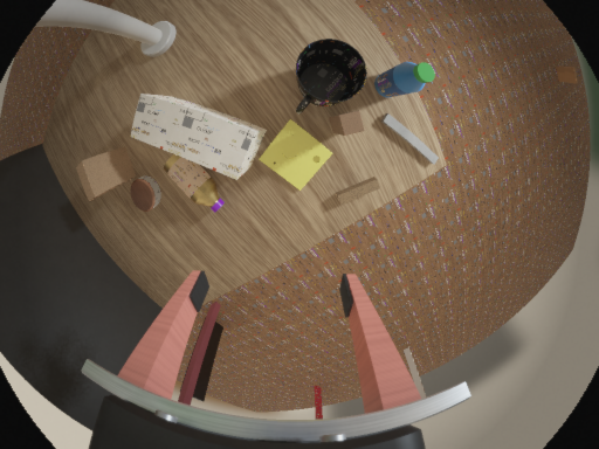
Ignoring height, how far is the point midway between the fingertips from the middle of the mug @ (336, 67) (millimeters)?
155 mm

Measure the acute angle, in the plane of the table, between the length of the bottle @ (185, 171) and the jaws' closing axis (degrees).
50 deg

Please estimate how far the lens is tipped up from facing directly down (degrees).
28 deg

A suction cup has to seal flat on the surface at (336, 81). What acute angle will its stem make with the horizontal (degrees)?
90 deg

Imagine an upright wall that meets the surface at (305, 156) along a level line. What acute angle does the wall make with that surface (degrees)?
89 deg

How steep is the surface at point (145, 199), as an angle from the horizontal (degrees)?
0 deg

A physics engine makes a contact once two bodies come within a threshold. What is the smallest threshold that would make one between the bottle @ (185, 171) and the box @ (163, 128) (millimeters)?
10 mm

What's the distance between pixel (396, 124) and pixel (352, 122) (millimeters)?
146 mm

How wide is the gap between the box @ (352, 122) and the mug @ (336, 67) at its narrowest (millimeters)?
18 mm

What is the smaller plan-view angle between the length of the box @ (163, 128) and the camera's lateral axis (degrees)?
26 deg

